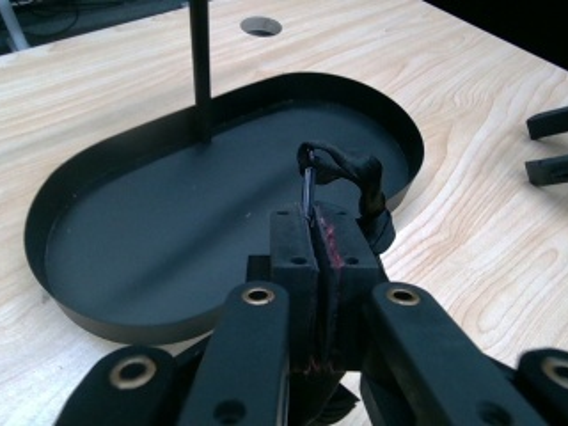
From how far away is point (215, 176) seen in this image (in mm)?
297

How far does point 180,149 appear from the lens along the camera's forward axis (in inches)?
12.18

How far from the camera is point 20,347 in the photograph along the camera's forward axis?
0.206m

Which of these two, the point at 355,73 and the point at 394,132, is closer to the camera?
the point at 394,132

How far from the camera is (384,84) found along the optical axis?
40.7 cm

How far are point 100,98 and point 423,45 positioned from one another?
14.67 inches

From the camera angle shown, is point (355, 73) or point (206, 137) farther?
point (355, 73)

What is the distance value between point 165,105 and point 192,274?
0.178 metres

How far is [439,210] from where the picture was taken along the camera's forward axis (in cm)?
30.5

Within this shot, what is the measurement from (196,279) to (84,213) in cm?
9.5

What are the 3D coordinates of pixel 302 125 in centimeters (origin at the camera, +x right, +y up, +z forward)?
(1.6, 7.9, 34.6)

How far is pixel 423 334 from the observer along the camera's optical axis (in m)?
0.062

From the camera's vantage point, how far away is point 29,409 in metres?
0.188

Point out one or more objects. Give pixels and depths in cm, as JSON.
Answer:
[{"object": "thin post", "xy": [199, 61], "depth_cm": 25.6}]

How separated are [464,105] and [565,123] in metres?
0.088

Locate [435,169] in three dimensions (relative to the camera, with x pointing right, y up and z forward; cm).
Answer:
(13.0, 3.7, 33.4)

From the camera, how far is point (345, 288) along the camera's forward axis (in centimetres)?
8.0

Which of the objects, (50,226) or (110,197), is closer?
(50,226)
